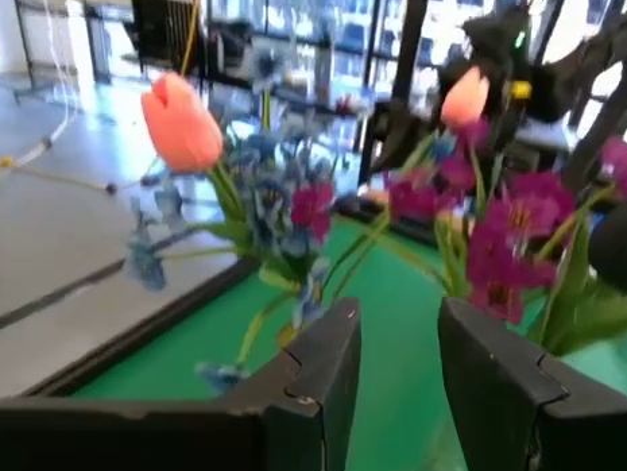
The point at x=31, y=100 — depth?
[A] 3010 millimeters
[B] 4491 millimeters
[B]
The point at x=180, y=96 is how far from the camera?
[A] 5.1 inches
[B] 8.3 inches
[B]
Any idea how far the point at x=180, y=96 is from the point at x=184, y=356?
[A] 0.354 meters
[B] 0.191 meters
[A]
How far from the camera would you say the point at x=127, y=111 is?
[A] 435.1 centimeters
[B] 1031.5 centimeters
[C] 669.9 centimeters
[A]
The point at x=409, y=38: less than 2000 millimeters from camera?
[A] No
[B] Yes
[B]
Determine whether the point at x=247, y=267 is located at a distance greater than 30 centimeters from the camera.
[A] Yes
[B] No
[A]
